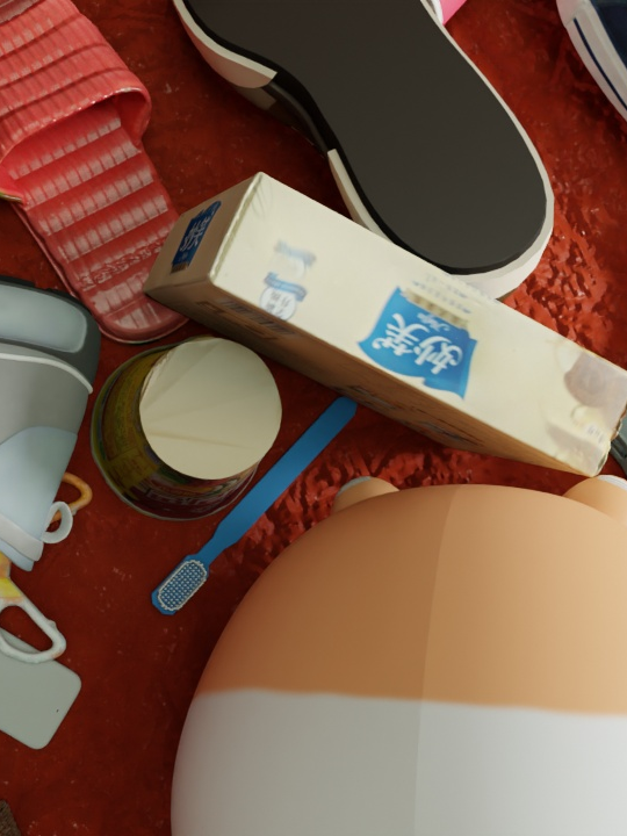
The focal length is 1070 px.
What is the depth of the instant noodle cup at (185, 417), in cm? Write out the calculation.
Edge pixels: (90, 426), (280, 425)
Real size ≈ 9.8 cm
Apparent size = sqrt((280 - 90)^2 + (426 - 425)^2) = 190 px
Distance = focal length * real size / apparent size = 1070 * 9.8 / 190 = 55.2 cm
